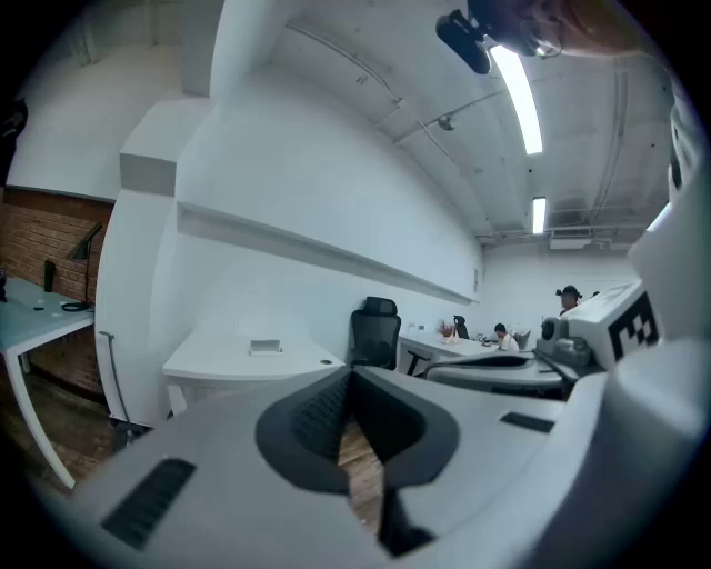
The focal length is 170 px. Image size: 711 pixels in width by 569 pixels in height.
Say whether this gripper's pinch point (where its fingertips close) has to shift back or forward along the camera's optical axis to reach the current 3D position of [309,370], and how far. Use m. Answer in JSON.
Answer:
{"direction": "forward", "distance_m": 0.598}

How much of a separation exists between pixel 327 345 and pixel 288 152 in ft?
5.132

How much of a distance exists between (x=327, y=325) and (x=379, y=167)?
170.0 centimetres

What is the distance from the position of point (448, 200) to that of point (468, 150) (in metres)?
1.025

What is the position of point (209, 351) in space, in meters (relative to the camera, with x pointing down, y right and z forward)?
(0.315, -0.678, 0.598)

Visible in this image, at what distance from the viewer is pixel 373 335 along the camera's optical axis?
1534 mm

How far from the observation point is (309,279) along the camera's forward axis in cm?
130.0

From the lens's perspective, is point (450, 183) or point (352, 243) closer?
point (352, 243)

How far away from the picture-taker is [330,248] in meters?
1.348

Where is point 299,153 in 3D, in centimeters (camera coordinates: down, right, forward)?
(-98.7, -42.8, 104.7)

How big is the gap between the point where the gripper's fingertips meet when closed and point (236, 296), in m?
1.180

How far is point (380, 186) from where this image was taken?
1585 millimetres

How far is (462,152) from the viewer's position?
6.101ft

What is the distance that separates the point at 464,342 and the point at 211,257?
2.532m

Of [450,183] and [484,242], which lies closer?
[450,183]

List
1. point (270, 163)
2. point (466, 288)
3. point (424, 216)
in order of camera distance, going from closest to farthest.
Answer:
point (270, 163)
point (424, 216)
point (466, 288)

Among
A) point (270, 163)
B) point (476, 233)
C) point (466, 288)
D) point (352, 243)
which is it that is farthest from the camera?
point (476, 233)

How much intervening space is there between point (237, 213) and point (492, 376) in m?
1.194

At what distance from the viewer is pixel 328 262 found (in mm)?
1401

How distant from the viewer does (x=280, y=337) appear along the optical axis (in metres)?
1.093

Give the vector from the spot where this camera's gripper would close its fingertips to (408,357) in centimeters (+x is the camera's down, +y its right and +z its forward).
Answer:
(95.8, 71.1, 203.3)

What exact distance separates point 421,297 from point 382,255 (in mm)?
1095

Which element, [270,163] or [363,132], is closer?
[270,163]

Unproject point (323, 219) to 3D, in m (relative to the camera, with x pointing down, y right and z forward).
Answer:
(-0.484, -0.241, 1.197)

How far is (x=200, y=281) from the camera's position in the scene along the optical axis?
0.832 m

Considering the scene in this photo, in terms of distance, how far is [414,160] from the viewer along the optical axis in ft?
6.766

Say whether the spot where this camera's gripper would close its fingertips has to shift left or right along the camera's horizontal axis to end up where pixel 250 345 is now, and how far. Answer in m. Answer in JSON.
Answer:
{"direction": "left", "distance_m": 0.548}
